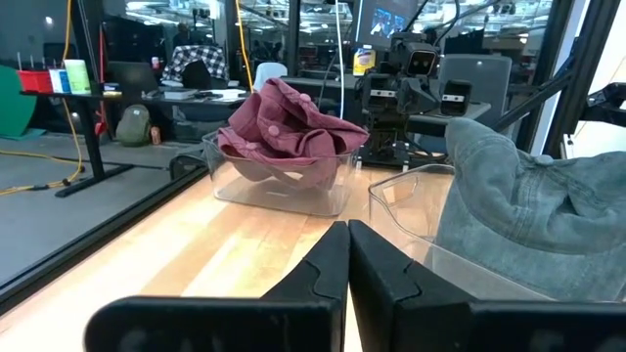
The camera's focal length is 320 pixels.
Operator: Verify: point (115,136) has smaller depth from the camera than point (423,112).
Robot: nope
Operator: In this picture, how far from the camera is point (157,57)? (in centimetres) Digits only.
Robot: 383
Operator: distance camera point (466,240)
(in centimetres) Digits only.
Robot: 34
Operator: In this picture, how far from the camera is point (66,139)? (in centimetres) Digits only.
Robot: 422
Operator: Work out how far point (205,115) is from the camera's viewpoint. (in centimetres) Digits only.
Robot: 240
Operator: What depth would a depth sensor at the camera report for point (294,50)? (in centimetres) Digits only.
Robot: 139
